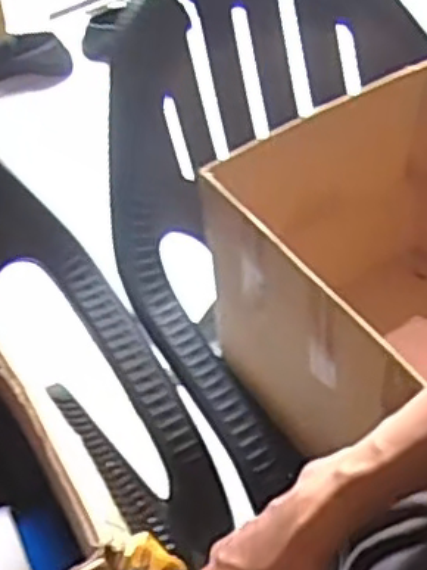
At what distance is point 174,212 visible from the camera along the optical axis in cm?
113.5

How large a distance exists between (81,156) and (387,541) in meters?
1.560

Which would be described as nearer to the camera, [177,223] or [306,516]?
[306,516]

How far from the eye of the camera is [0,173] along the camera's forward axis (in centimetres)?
103.2

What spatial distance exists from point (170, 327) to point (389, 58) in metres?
0.471

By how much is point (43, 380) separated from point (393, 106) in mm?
575

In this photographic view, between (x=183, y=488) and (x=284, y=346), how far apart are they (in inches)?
8.39

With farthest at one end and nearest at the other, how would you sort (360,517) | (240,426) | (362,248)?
1. (362,248)
2. (240,426)
3. (360,517)

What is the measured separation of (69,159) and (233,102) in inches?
36.00

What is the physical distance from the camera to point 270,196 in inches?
44.82

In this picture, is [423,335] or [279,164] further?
[423,335]

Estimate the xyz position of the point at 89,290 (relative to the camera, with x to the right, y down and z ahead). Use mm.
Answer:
(-151, 7, 1045)

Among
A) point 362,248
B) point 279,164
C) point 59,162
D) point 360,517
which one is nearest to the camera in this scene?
point 360,517

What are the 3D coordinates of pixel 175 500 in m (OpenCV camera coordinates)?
(-0.045, 0.248, 1.014)

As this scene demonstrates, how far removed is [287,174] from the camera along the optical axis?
1.108 m

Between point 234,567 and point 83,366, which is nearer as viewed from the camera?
point 234,567

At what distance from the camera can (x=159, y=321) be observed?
41.06 inches

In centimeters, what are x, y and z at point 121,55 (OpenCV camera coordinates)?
(-11.5, -28.8, 107.2)

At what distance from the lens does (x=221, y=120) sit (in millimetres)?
1115

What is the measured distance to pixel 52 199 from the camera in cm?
196.7

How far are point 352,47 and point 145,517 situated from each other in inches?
25.89

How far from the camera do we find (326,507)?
47.1cm

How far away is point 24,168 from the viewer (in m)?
1.921
